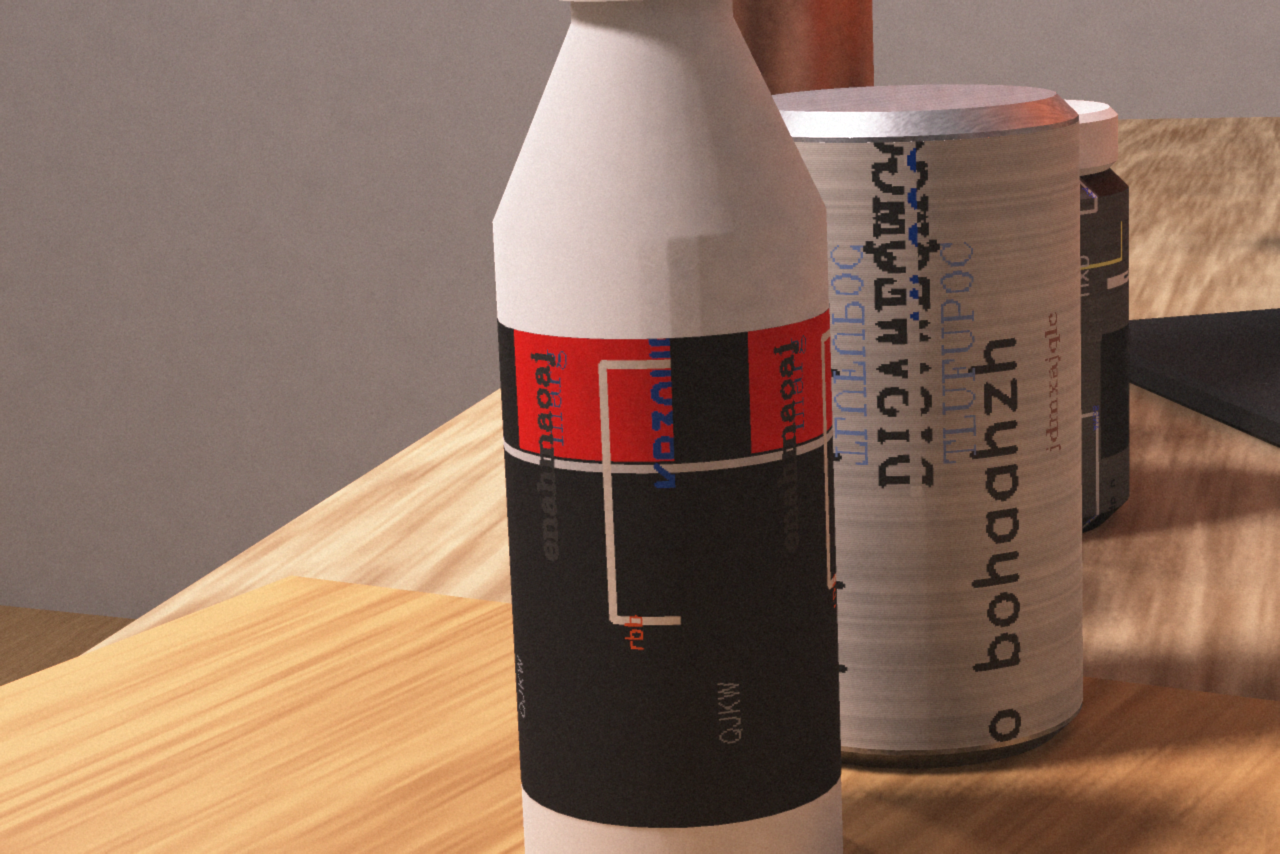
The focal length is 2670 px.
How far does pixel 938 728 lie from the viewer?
1.608 ft

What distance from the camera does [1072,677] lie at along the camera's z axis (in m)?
0.506

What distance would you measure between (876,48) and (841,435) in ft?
9.053

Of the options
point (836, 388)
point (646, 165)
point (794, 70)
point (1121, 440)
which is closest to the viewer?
point (646, 165)

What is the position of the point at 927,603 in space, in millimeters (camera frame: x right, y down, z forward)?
(52, 32, 485)

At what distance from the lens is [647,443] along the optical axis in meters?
0.415

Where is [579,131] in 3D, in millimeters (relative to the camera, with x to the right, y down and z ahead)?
(-9, -46, 416)

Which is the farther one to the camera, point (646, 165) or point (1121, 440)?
point (1121, 440)

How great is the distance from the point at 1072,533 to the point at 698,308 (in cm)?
12.2

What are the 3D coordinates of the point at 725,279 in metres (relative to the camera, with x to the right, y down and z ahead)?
(0.013, -0.023, 0.411)

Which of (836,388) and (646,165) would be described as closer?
(646,165)

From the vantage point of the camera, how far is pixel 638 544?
0.419m

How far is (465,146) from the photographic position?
11.369ft

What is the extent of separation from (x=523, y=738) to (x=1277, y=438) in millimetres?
368

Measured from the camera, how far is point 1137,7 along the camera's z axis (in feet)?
9.993

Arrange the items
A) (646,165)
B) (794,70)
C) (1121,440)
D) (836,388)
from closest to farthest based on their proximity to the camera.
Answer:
(646,165) < (836,388) < (1121,440) < (794,70)

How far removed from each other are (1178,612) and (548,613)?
21.4cm

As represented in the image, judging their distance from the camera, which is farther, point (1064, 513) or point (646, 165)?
point (1064, 513)

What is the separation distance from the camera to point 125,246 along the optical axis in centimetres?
373.5

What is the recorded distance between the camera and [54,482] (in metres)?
3.875

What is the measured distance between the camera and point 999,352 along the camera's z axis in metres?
0.479

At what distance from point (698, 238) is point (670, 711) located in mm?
76

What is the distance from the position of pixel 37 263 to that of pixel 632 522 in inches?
138.05
